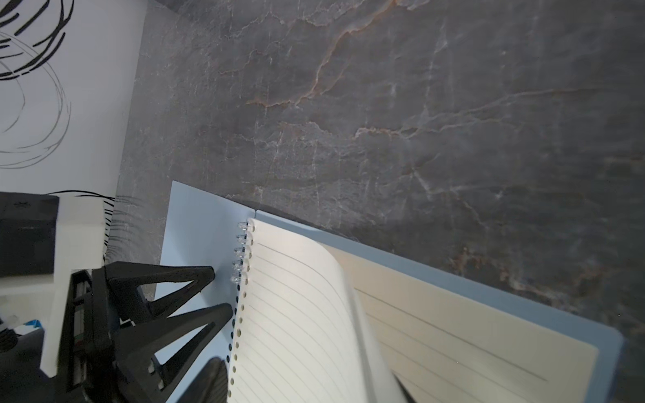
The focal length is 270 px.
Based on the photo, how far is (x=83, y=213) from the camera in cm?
12.7

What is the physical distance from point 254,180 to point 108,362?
14.5 cm

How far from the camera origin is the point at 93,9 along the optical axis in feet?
1.522

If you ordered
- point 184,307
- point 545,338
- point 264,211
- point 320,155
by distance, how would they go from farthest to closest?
point 184,307 → point 264,211 → point 320,155 → point 545,338

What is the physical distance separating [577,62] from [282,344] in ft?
0.614

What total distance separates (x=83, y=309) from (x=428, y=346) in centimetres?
20.7

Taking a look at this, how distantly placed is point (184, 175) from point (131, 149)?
0.234 meters

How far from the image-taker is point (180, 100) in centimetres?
32.7

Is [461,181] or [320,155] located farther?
[320,155]

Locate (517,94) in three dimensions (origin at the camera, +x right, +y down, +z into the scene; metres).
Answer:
(0.074, -0.038, 0.115)

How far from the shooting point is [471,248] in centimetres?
11.8

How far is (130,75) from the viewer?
523mm

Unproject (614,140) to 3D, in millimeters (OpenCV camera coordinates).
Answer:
(92, -18, 98)

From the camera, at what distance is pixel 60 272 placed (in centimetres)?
12.5

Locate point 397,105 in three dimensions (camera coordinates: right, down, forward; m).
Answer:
(0.037, -0.045, 0.146)

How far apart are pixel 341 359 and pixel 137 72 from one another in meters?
0.551

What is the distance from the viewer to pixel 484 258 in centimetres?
11.5

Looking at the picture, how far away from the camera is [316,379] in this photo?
155mm

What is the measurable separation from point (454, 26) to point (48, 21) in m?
0.633

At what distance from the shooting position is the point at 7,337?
137 millimetres

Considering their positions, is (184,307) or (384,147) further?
(184,307)

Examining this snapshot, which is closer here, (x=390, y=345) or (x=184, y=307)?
(x=390, y=345)

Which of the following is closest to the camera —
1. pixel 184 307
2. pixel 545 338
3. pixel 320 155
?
pixel 545 338
